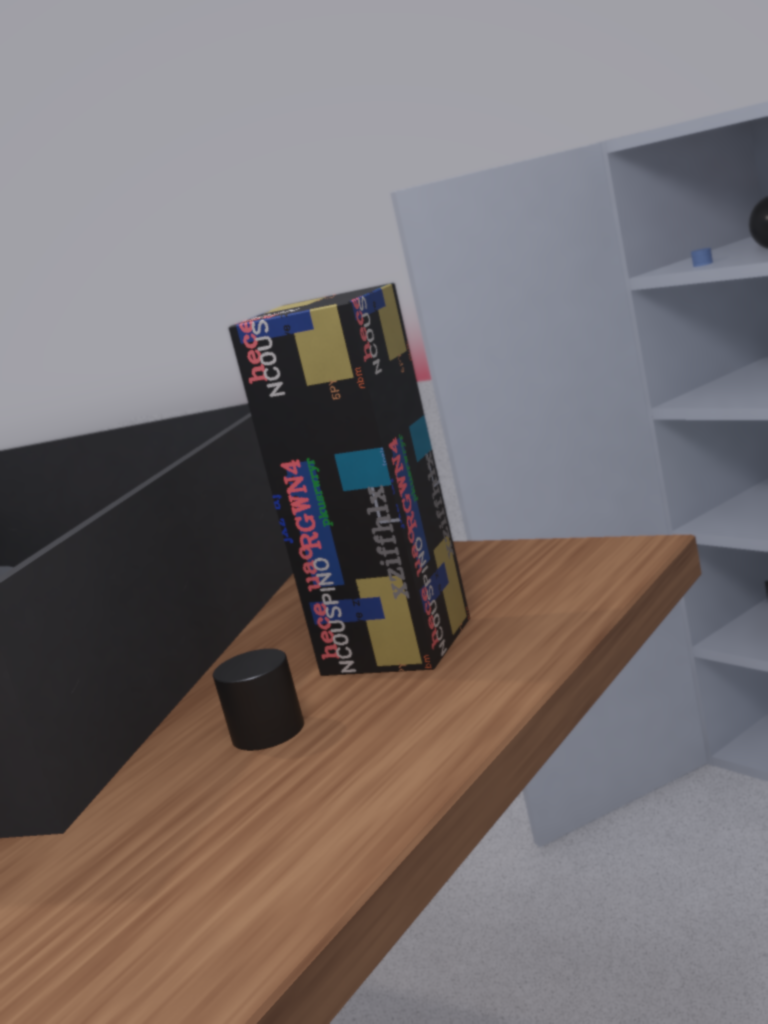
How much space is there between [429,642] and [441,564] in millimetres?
50

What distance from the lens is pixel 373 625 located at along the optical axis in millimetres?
618

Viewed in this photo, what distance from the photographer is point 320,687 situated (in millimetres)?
627

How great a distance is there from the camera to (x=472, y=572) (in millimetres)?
752

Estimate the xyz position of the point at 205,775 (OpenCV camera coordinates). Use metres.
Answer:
(-0.086, 0.128, 0.556)

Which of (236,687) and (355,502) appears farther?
(355,502)

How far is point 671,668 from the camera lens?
164.4 cm

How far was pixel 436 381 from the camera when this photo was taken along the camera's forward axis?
4.664ft

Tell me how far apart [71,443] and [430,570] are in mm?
412

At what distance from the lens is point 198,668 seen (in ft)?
2.23

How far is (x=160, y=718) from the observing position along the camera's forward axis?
2.070 feet

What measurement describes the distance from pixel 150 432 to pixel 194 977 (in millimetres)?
554

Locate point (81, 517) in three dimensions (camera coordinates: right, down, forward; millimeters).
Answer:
(-247, 4, 937)

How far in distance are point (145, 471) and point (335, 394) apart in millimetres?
368

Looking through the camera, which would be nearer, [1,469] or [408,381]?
[408,381]

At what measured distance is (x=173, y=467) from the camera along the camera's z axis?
2.260 ft

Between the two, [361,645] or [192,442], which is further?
[192,442]
